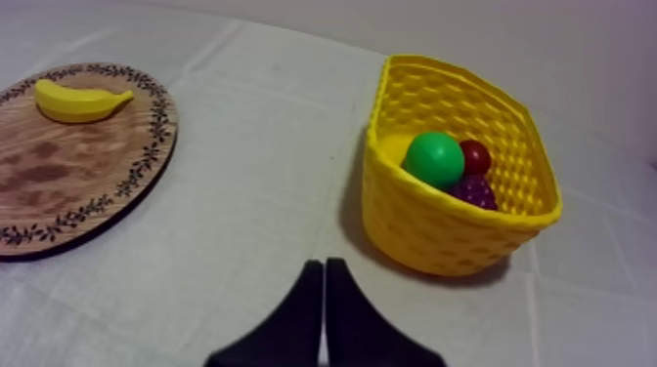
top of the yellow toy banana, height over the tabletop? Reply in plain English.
Its top is 30 millimeters up.
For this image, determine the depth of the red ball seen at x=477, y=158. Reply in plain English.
The red ball seen at x=477, y=158 sits about 401 millimeters away.
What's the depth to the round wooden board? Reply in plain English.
Roughly 292 millimeters.
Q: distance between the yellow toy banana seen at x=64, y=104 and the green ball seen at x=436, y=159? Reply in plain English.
Straight line: 401 millimeters.
